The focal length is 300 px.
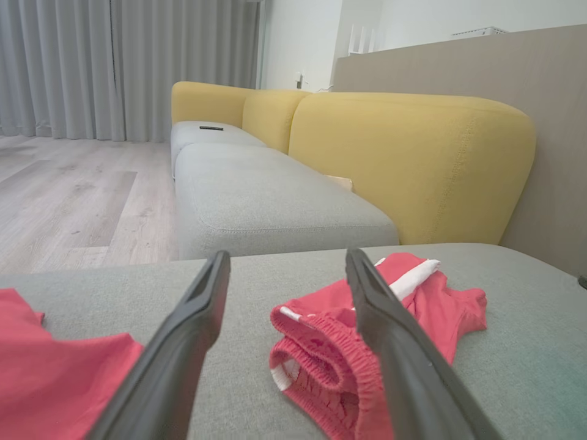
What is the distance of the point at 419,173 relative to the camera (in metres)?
0.829

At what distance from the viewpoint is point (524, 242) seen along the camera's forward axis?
0.864 m

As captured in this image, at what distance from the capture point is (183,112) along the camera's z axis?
2.716 m

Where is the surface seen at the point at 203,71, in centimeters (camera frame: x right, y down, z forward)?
(-102.3, -169.3, 340.4)

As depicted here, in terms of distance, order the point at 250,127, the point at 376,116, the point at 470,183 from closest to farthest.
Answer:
the point at 470,183 → the point at 376,116 → the point at 250,127

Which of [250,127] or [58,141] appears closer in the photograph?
[250,127]

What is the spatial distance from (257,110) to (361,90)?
0.941 m

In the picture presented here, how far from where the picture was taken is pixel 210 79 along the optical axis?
3.453 m

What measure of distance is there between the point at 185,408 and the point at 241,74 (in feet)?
13.022

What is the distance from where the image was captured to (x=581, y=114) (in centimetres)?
73.7

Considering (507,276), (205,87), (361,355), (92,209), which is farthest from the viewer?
(205,87)

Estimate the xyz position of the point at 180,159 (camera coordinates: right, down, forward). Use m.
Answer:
(-0.522, -0.281, 1.371)

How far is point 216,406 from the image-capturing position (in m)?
0.220

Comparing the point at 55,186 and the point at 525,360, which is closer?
the point at 525,360

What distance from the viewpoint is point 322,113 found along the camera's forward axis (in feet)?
4.518

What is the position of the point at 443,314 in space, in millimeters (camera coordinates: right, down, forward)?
(163, 102, 320)

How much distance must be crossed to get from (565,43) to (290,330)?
1.036 meters

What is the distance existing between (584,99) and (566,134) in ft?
0.291

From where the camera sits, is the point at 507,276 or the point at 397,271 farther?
the point at 507,276

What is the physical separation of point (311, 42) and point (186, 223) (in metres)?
1.943

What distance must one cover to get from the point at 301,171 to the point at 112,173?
1.622m

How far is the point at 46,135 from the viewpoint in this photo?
3.067 m

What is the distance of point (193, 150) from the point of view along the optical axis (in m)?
1.357
